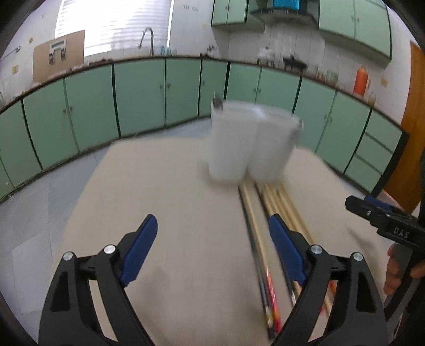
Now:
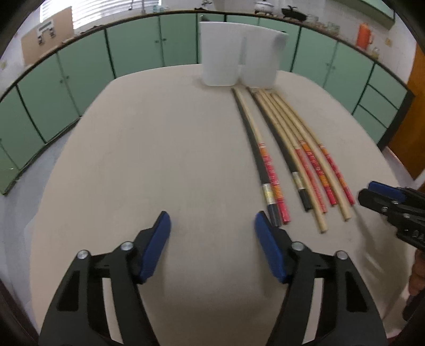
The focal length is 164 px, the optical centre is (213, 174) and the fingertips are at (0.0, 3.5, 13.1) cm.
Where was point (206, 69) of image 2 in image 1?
[214, 165]
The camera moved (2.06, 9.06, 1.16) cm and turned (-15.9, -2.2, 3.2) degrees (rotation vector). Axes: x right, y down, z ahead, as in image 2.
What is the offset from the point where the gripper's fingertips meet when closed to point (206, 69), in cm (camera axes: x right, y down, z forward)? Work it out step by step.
Match in image 1: (214, 165)
Lens distortion: too large to triangulate
Depth ≈ 24.1 cm
Right of the camera ≈ -1.3 cm
Down from the camera ≈ -18.2 cm
Offset = (right, down, depth) - fingertips = (-1.3, -18.2, 24.1) - (0.0, 3.5, 13.1) = (-1.3, -21.7, 11.0) cm
Is that point where the fingertips would close? no
